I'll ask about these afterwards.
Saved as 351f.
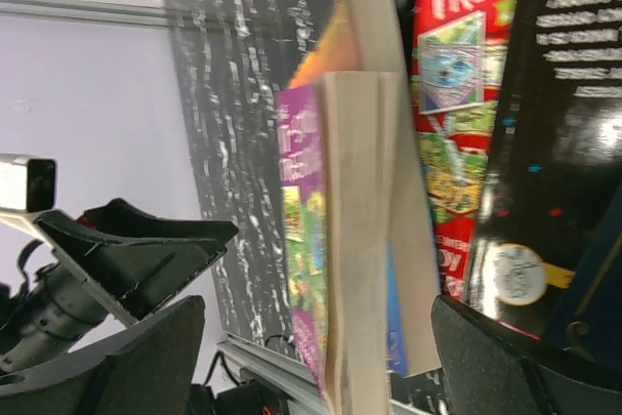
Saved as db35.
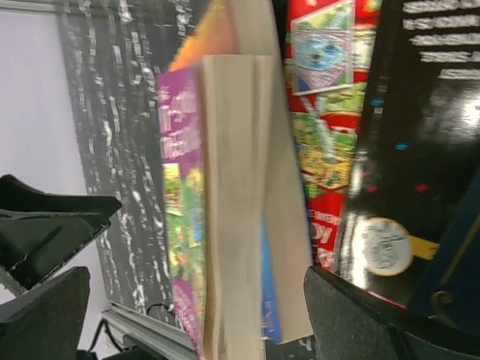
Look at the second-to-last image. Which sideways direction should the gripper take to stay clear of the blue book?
left
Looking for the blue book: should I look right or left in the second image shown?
right
